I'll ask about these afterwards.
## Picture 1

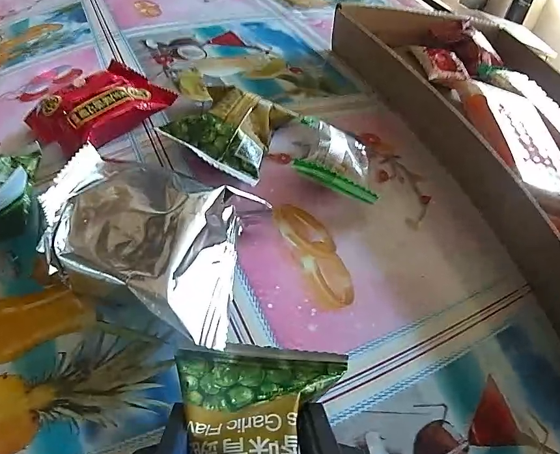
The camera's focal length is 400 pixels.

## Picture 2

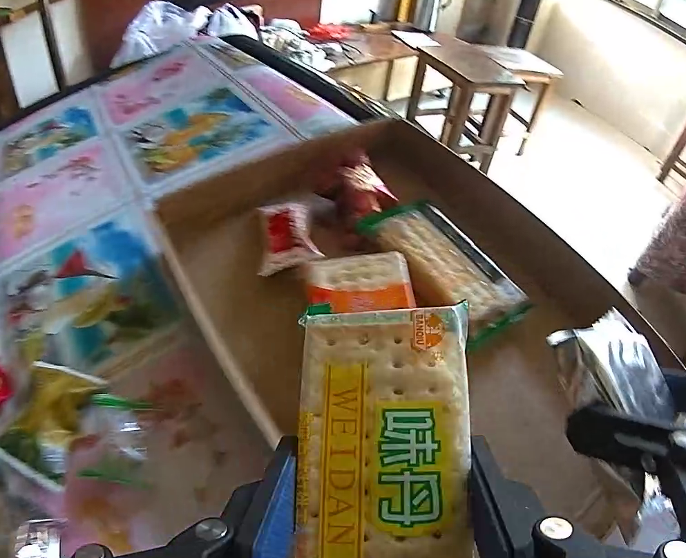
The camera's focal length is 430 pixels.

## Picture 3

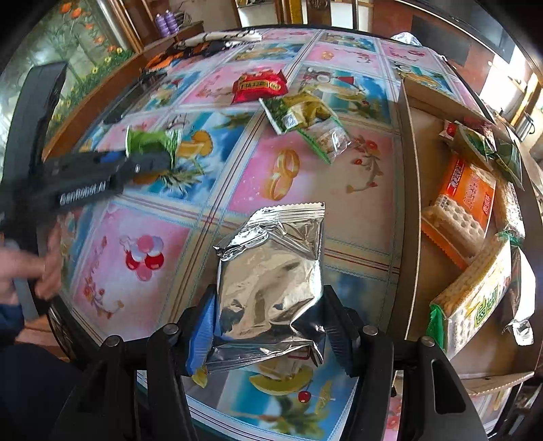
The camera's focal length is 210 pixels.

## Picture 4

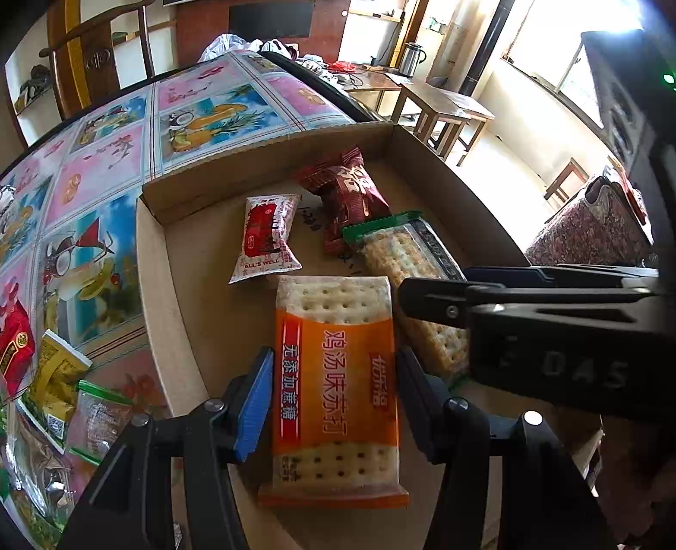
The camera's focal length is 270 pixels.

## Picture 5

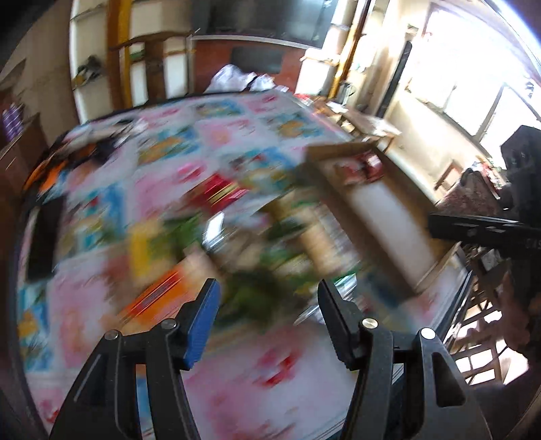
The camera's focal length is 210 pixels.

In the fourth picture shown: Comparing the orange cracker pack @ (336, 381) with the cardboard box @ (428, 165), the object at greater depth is the cardboard box.
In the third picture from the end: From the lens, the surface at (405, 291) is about 10 centimetres away.
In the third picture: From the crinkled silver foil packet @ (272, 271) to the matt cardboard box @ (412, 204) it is 11 centimetres.
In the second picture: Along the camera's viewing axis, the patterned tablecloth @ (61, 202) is 32 centimetres out.
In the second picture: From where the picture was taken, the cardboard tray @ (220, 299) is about 26 centimetres away.
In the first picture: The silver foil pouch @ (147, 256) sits 13 centimetres from the camera.
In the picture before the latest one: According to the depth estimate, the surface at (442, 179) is 18 centimetres from the camera.
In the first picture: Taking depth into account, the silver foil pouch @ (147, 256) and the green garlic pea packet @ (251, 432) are 7 centimetres apart.
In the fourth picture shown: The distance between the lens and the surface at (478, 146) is 195 centimetres.
